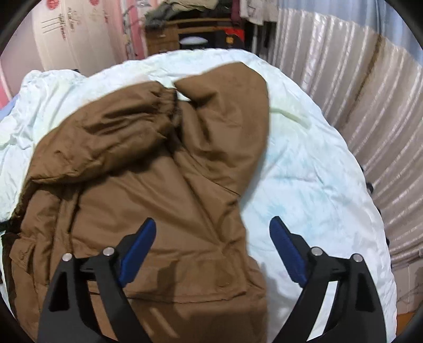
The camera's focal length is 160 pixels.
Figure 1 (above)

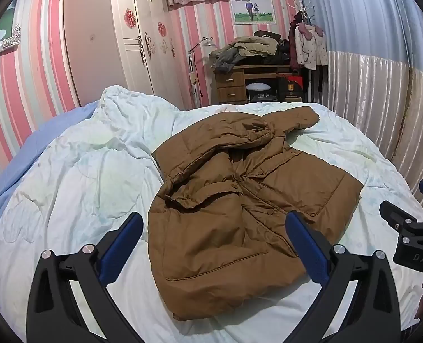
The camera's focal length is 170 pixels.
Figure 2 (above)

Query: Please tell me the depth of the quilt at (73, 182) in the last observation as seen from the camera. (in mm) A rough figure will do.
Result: 506
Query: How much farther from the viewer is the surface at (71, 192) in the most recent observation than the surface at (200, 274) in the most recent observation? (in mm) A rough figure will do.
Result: 231
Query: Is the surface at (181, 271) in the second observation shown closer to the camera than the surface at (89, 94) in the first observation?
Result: yes
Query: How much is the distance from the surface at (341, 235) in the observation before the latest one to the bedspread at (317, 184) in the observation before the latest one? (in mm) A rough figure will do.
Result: 92
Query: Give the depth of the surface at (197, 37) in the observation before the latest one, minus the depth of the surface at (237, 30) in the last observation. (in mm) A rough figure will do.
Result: -841
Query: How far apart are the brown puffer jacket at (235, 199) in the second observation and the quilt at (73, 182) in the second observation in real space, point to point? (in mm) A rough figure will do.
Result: 599
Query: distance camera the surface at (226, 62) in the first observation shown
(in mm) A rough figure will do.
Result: 539
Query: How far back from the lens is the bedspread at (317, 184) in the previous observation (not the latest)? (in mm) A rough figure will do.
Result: 214
